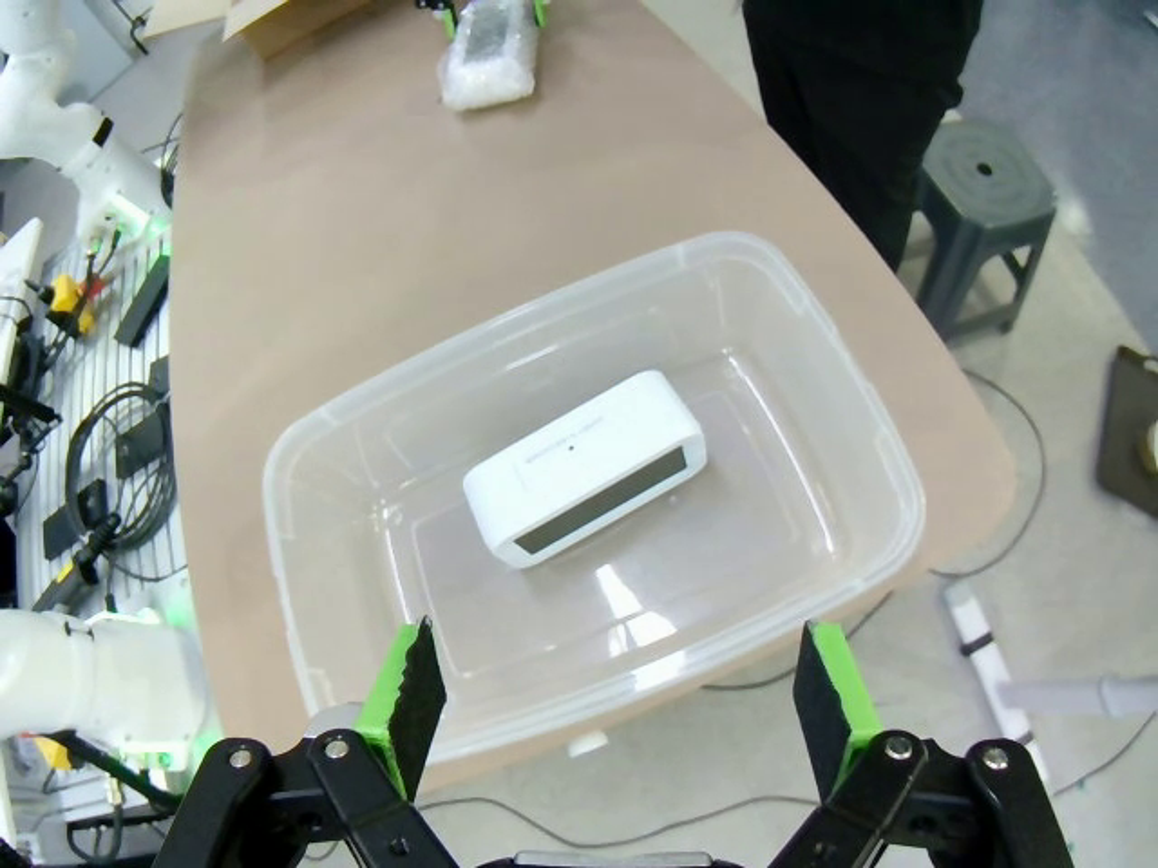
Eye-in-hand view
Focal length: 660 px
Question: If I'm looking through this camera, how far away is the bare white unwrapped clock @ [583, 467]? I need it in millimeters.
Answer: 352

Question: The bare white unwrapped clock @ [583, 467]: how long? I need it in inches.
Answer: 5.2

